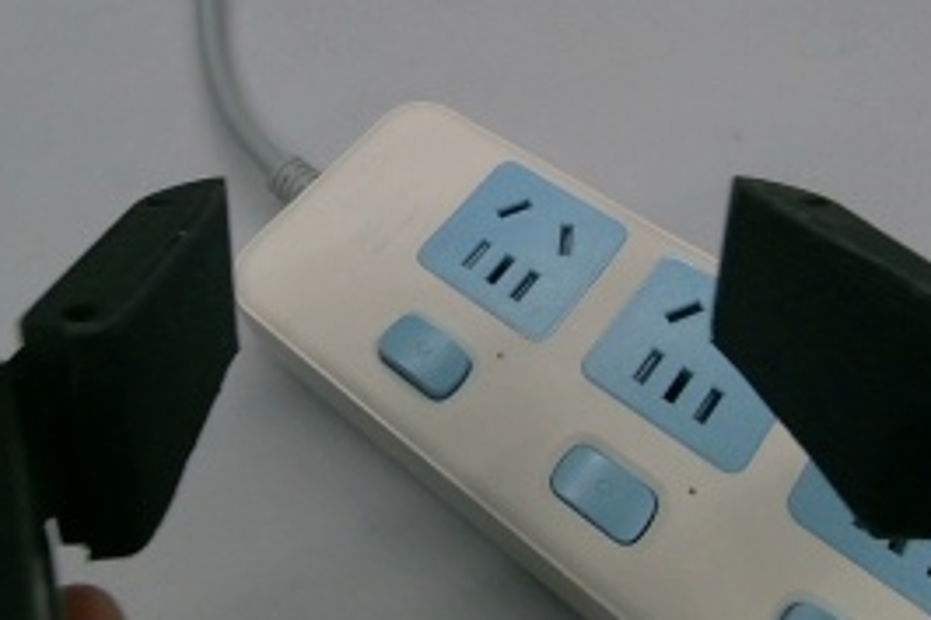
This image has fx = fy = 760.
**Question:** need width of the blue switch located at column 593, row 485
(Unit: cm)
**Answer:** around 1.1 cm

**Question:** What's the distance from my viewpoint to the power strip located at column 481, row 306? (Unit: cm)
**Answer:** around 15.7 cm

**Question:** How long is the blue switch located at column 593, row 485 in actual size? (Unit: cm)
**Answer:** around 1.8 cm

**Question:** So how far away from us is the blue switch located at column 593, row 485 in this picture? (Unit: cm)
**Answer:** around 13.5 cm

